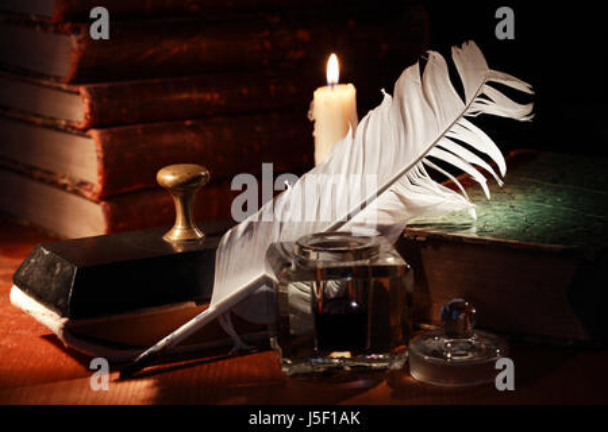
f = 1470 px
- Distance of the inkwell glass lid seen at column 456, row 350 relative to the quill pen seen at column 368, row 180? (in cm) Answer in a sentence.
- The real-world distance between the quill pen seen at column 368, row 180 and the inkwell glass lid seen at column 456, row 350 is approximately 10.3 centimetres.
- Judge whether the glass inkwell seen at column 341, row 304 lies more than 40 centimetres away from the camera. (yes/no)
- yes
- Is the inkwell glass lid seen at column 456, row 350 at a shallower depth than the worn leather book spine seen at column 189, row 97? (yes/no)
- yes
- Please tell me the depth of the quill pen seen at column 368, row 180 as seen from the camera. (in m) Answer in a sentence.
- Seen from the camera, the quill pen seen at column 368, row 180 lies at a depth of 0.743 metres.
